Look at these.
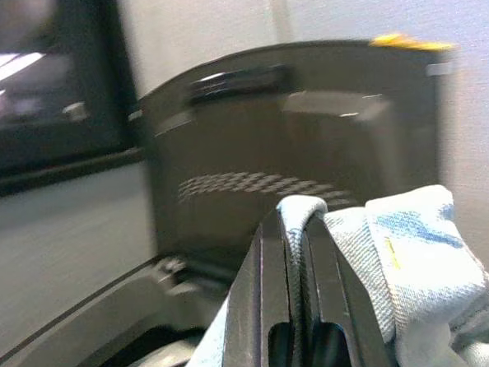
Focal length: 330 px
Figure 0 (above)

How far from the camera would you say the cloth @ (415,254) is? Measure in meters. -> roughly 0.095 metres
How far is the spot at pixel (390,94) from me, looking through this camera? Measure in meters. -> roughly 0.287 metres
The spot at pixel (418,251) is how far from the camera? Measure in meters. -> roughly 0.096 metres
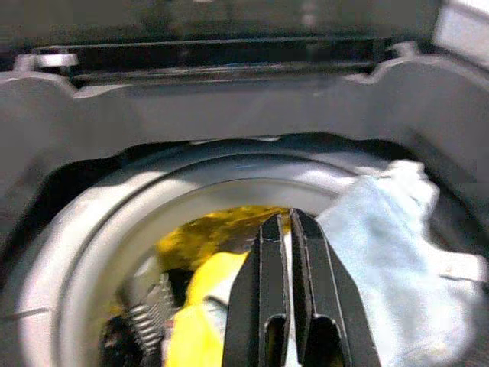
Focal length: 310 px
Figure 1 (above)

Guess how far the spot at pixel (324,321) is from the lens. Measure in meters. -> roughly 0.068 metres
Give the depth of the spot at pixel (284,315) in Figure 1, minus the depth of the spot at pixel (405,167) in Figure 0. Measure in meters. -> -0.228 metres
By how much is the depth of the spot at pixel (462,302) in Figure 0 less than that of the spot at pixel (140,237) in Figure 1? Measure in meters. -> 0.311 metres
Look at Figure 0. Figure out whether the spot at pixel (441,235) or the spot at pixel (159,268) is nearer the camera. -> the spot at pixel (441,235)
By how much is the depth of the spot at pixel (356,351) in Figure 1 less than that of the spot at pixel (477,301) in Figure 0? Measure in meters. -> 0.031 metres
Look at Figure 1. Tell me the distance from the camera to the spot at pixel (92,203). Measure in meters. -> roughly 0.335 metres
